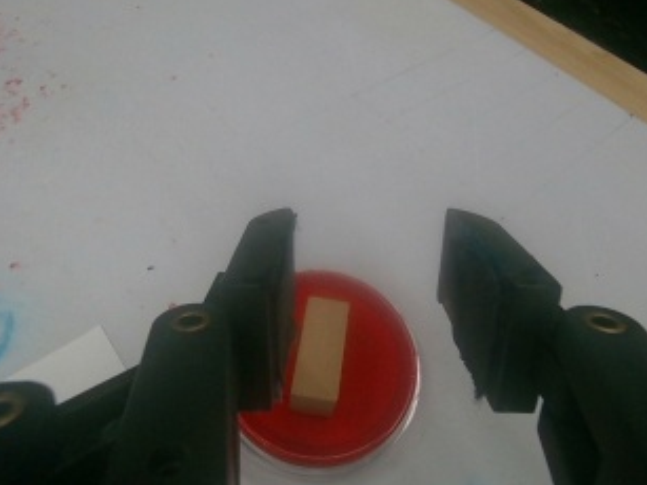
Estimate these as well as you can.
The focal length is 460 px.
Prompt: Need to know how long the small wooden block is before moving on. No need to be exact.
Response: 4 centimetres

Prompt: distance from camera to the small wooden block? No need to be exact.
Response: 15 centimetres

